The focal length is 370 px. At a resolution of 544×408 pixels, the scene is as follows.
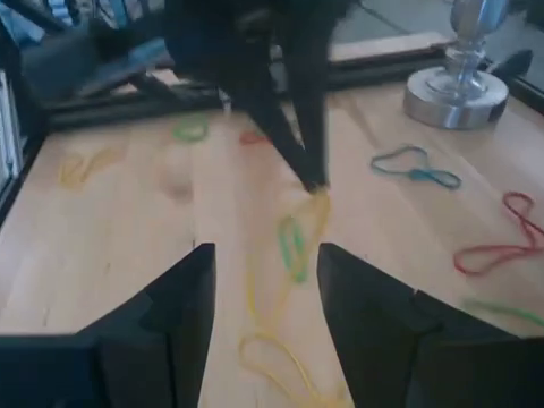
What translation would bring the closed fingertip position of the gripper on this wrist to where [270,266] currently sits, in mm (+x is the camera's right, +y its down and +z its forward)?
(-2, 42, 246)

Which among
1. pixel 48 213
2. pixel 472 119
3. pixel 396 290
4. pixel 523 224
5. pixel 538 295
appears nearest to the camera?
pixel 396 290

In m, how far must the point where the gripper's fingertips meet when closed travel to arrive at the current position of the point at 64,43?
0.119

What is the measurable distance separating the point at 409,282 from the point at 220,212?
0.203 meters

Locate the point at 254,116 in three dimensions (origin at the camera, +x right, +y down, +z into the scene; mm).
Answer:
(-8, -37, 154)

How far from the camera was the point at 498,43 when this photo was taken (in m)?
2.834

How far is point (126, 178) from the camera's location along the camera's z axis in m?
0.467

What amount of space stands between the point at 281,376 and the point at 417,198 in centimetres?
24.5

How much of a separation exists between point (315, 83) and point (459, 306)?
0.254m

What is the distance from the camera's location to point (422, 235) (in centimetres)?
37.9

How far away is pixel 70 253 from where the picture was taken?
374 mm

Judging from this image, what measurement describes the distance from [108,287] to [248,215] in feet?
0.527

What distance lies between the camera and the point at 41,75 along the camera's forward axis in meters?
0.137

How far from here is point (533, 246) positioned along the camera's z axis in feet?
1.195

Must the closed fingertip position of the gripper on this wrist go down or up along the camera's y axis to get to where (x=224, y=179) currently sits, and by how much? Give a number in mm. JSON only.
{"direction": "up", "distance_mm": 48}

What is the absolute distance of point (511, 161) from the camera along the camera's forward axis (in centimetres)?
45.9

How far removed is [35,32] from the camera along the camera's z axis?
475 mm

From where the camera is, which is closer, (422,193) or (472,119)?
(422,193)

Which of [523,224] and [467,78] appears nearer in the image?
[523,224]

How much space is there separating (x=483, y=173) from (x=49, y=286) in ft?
1.583

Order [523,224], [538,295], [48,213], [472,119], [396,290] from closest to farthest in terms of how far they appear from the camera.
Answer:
[396,290] < [538,295] < [523,224] < [48,213] < [472,119]

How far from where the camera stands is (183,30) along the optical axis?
0.463 ft

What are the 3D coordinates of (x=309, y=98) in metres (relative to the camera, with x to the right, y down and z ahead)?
(0.015, -0.043, 0.154)

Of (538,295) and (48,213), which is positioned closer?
(538,295)

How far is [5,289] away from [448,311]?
1.333 feet

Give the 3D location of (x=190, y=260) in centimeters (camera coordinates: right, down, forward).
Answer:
(-2.0, 1.4, 8.9)

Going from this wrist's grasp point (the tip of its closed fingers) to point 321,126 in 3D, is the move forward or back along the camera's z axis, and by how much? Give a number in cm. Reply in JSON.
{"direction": "forward", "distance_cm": 5.0}
